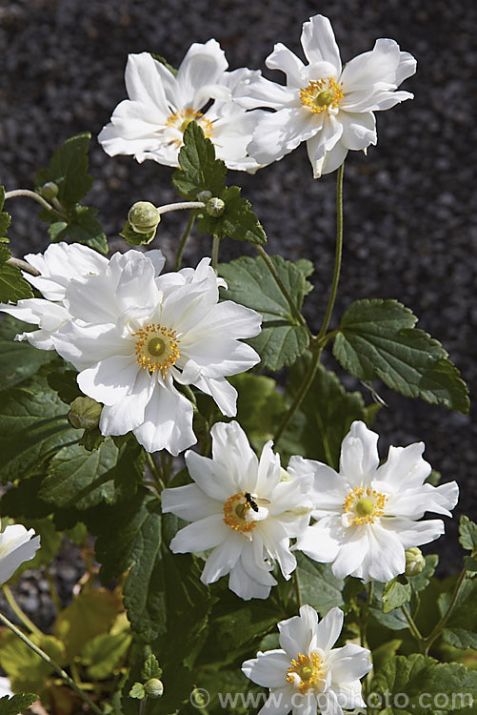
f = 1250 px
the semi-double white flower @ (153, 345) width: 0.07 m.
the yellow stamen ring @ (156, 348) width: 0.02 m.
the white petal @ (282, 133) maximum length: 0.03 m.
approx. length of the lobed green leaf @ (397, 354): 0.06 m.
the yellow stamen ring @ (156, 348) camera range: 0.45 m.
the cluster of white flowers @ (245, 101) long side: 0.12 m.
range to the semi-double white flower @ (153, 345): 0.45 m.
